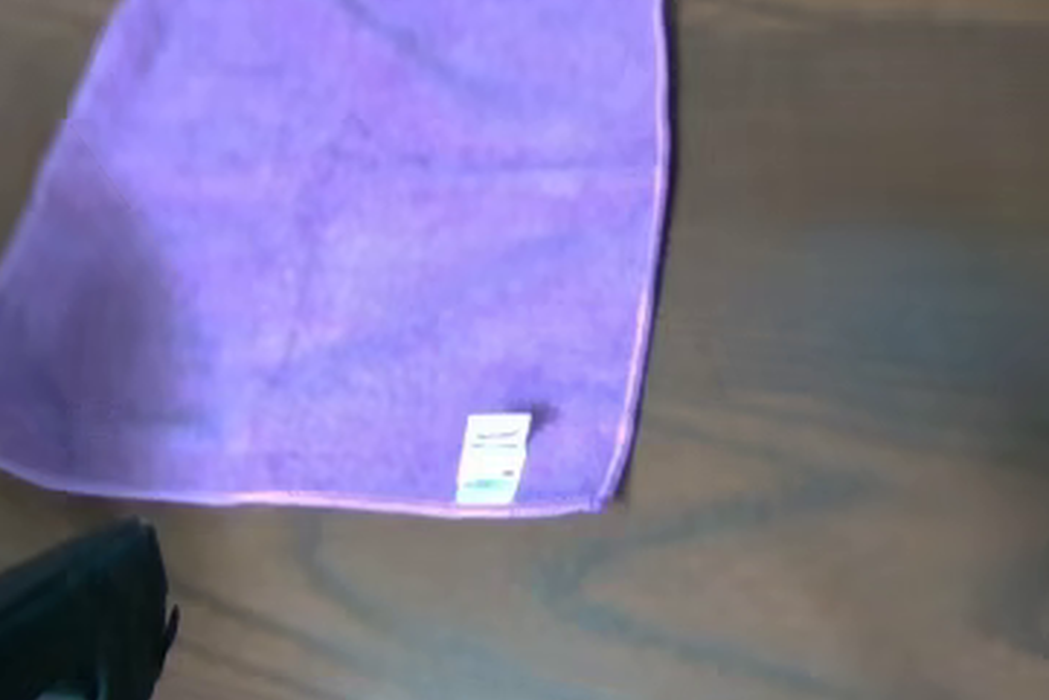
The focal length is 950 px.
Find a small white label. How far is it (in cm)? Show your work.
Position in the image: (492, 460)
Edges: (485, 504), (499, 413)
Span in the image = √((499 - 485)² + (504 - 413)²) = 92 px
Physical span ≈ 3.1 cm
Depth = focal length · physical span / span in the image = 950 · 3.1 / 92 = 32.0 cm
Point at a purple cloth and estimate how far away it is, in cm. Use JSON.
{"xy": [329, 259], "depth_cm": 37.6}
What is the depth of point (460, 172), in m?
0.379
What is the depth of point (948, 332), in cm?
31.3
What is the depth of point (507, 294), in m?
0.347
